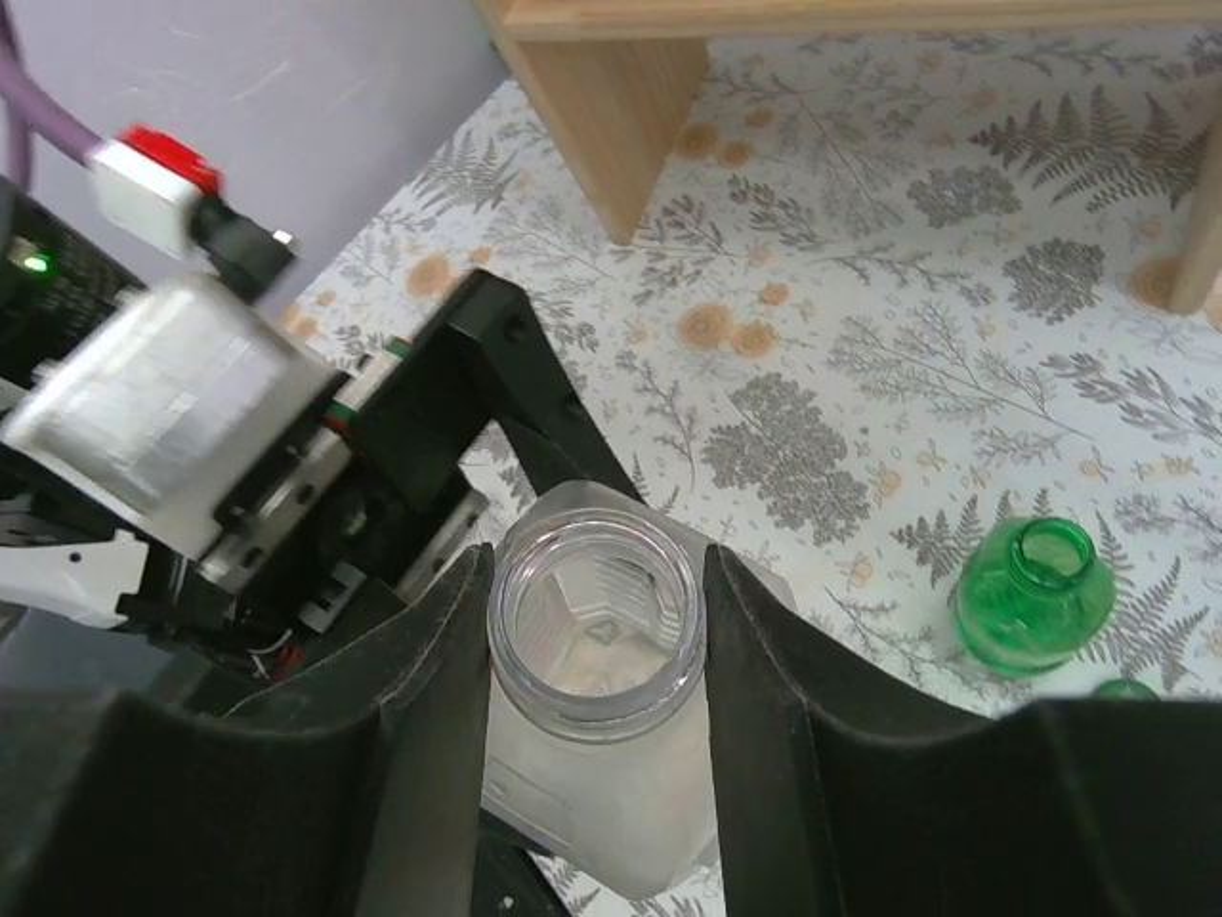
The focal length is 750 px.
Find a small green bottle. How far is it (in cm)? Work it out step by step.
Location: (1033, 593)
Opposite edges: (981, 545), (1082, 646)
Apparent size = √((1082 − 981)² + (646 − 545)²) = 143 px
True size ≈ 5.7 cm
Depth = focal length × true size ÷ apparent size = 750 × 5.7 ÷ 143 = 29.9 cm
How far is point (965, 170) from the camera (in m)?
0.53
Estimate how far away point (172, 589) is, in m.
0.48
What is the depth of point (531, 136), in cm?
70.8
